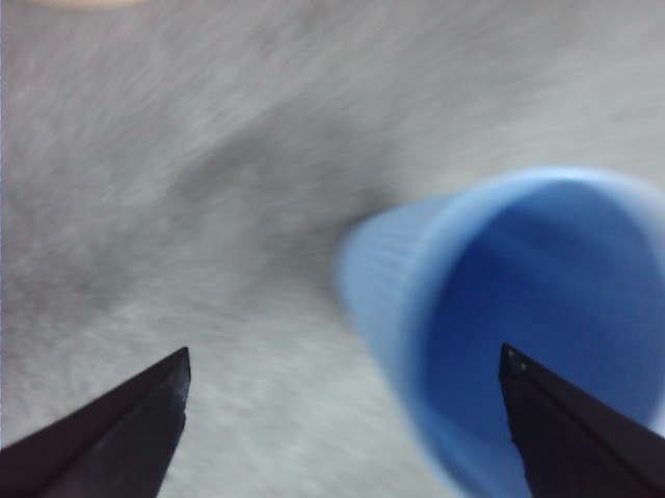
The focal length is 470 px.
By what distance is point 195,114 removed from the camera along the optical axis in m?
0.191

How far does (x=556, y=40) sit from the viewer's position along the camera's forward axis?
0.227 meters

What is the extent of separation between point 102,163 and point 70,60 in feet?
0.129

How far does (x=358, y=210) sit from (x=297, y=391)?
0.280 ft

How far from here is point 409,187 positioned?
8.48 inches

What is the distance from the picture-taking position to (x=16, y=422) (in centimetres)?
18.3

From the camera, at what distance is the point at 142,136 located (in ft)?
0.611

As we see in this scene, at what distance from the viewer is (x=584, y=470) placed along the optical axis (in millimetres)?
86

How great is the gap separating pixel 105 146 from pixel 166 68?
39mm

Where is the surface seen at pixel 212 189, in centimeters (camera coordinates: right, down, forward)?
(-5.5, -2.4, 19.4)

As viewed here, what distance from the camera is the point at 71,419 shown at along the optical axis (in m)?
0.086

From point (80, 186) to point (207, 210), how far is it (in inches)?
1.85

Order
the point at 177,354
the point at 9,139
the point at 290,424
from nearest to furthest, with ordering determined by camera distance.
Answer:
1. the point at 177,354
2. the point at 9,139
3. the point at 290,424

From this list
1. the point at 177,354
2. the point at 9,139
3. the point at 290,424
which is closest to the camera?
the point at 177,354

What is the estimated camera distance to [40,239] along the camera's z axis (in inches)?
7.09

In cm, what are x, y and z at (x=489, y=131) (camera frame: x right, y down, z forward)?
(6.8, -5.5, 22.3)

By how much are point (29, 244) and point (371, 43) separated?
0.525ft

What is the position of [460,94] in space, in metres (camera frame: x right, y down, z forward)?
(0.053, -0.071, 0.218)

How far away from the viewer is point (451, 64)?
216 millimetres

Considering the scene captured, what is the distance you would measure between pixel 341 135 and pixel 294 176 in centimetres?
2.8

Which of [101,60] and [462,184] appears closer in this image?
[101,60]

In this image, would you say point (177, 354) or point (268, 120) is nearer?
point (177, 354)

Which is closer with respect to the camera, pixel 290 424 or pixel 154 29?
pixel 154 29
